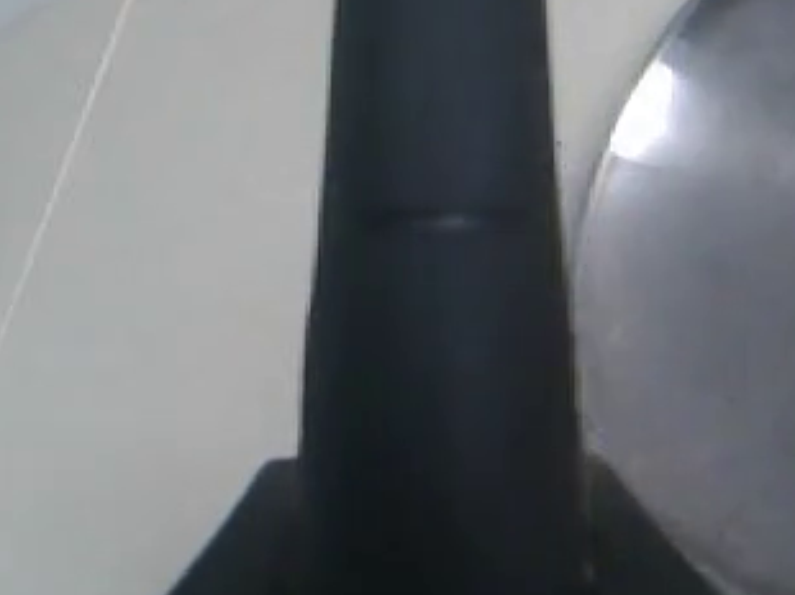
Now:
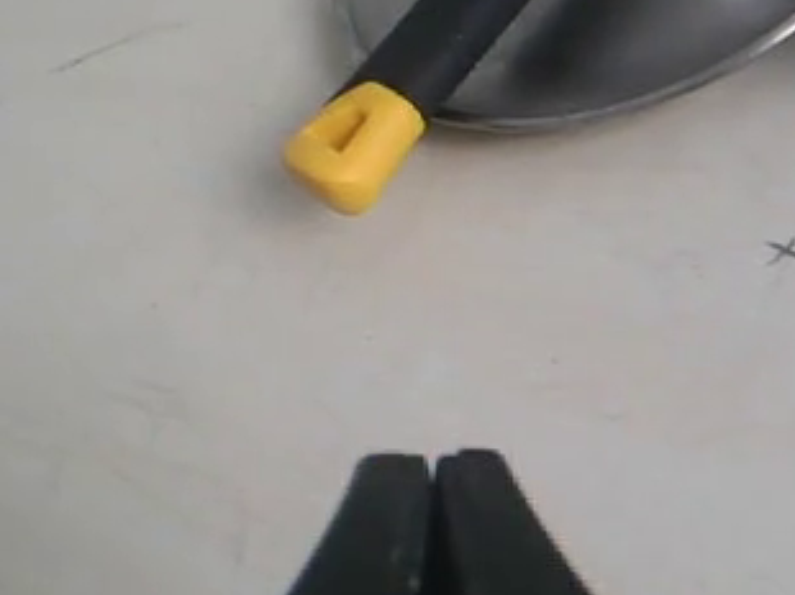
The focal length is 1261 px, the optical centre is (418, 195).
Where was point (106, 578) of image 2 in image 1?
out of view
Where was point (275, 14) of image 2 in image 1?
hidden
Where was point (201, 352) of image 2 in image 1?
out of view
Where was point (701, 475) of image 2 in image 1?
out of view
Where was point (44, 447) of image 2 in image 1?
out of view
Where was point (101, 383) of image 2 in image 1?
out of view
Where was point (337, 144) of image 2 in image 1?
out of view
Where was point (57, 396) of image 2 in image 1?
out of view
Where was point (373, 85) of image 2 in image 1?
out of view
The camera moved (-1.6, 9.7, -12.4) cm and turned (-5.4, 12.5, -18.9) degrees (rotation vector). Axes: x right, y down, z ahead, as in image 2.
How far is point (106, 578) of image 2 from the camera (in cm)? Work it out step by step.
Match in image 1: out of view, so can't triangulate
Depth by eye ≈ 36.8 cm
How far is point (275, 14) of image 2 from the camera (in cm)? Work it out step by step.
Match in image 1: hidden, so can't triangulate
Depth by eye ≈ 48.0 cm
